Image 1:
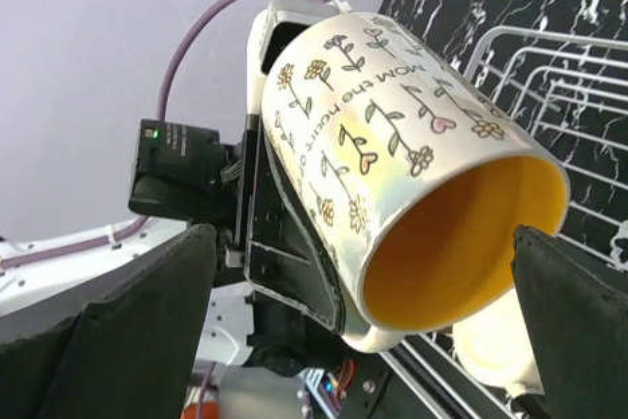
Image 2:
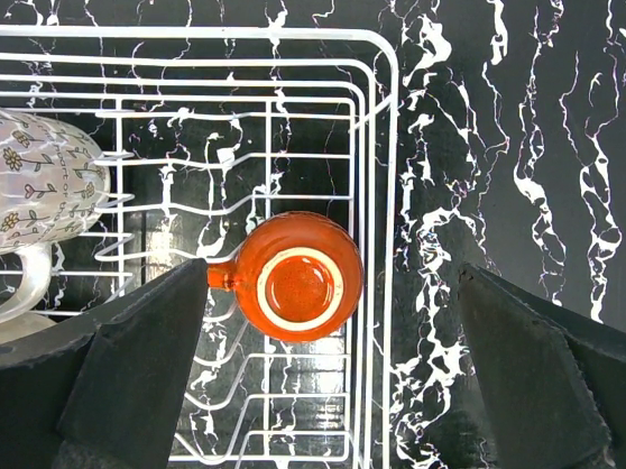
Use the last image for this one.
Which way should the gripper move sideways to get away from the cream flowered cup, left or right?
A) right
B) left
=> A
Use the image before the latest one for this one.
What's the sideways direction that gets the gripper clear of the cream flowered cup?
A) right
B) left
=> B
